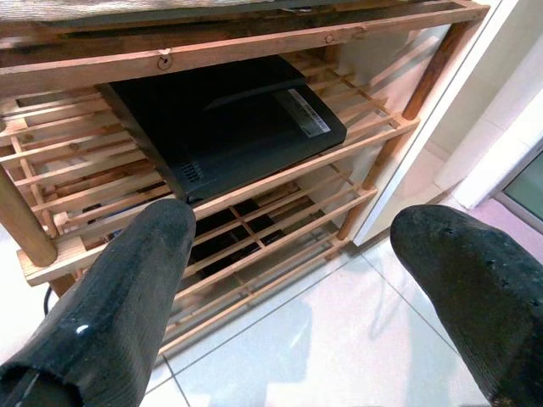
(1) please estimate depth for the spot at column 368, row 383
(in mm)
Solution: Estimated at 738 mm.
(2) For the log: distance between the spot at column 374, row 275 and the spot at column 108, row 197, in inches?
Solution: About 28.3 in.
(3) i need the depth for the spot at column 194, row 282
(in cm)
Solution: I'd say 59.7 cm.
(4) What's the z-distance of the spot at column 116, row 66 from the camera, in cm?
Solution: Estimated at 21.9 cm.
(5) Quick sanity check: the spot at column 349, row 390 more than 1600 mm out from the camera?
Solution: Nope.
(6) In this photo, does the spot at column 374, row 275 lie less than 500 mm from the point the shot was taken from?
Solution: Nope.
